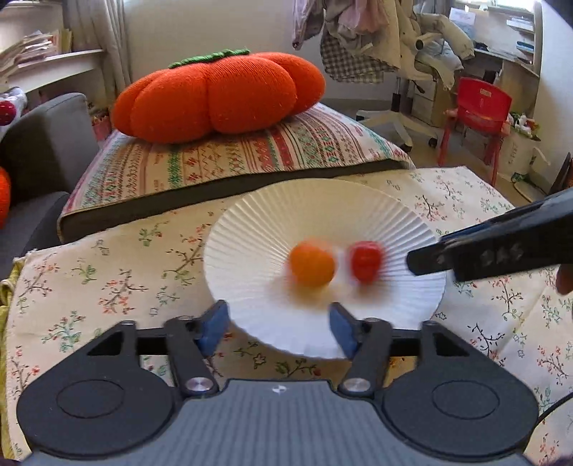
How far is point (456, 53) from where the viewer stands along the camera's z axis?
2.464 feet

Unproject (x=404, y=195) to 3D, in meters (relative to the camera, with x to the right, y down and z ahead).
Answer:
(0.186, -0.073, 0.357)

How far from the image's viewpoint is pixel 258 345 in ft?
0.655

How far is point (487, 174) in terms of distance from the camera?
111.4 centimetres

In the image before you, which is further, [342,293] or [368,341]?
[342,293]

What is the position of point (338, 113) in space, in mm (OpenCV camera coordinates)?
(117, -255, 465)

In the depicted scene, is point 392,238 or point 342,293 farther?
point 392,238

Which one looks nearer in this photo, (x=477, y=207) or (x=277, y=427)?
(x=277, y=427)

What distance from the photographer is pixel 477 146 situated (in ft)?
4.149

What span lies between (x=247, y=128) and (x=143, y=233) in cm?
19.2

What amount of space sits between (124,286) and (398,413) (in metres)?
0.265

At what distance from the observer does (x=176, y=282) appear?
0.800 ft

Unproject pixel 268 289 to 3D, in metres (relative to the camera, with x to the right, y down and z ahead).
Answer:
(-0.008, 0.037, 0.219)

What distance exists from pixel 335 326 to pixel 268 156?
10.67 inches

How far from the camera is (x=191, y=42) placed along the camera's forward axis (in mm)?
1326

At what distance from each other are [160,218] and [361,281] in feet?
0.775

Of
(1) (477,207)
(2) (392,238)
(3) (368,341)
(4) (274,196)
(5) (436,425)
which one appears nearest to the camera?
(5) (436,425)

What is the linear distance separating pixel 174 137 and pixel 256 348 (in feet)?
0.942

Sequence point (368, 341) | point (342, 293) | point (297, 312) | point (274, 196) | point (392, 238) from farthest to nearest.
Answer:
point (274, 196)
point (392, 238)
point (342, 293)
point (297, 312)
point (368, 341)

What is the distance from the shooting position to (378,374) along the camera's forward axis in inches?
2.53

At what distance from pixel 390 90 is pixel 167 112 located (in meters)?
2.135

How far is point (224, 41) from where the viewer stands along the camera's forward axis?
137.8 centimetres

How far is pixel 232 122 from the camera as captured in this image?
1.044ft
